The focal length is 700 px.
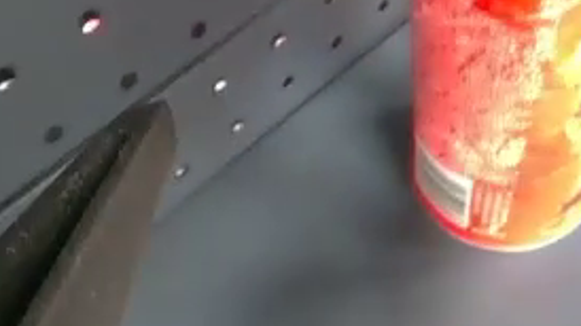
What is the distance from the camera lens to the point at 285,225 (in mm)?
244

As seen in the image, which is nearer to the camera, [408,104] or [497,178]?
[497,178]

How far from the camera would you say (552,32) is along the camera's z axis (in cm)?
14.9

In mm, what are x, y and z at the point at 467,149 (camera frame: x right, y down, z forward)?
(51, -4, 193)

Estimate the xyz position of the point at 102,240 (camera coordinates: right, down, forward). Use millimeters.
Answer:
(-26, 11, 101)

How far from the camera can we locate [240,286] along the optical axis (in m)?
0.235

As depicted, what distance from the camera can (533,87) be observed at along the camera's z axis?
0.164 meters

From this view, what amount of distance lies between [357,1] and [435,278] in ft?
0.335

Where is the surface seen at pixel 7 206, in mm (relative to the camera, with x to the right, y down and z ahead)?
(-76, 12, 201)

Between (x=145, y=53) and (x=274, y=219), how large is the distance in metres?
0.076

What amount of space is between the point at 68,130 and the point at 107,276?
0.104 metres

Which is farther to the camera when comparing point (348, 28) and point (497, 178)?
point (348, 28)

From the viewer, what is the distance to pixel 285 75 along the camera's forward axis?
24.8 cm

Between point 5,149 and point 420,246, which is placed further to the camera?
point 420,246

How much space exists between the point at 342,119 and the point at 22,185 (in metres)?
0.114

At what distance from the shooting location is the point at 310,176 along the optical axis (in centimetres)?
25.2

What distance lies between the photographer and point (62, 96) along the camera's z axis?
18.9cm

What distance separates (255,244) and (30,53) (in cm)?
9.9

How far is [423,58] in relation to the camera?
0.604 ft

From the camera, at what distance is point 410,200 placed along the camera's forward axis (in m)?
0.244

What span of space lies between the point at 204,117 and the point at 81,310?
5.58 inches
